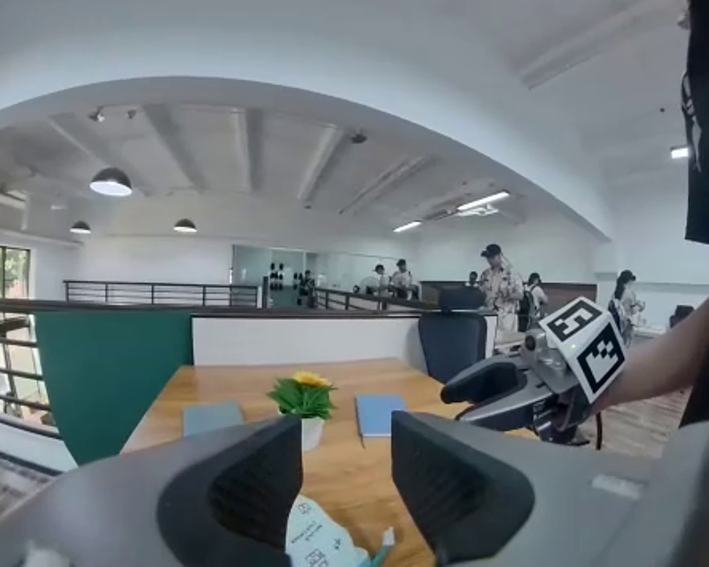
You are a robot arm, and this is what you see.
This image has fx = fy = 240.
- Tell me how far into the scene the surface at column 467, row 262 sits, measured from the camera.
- The depth is 488 centimetres.
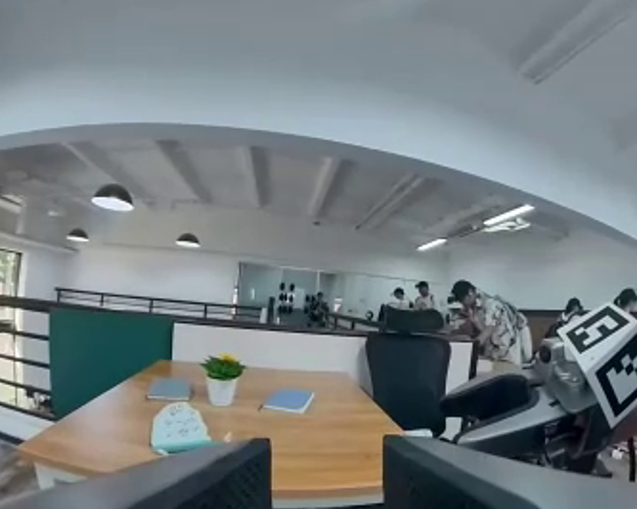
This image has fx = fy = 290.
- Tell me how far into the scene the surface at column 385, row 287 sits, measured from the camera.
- The depth is 617 centimetres.
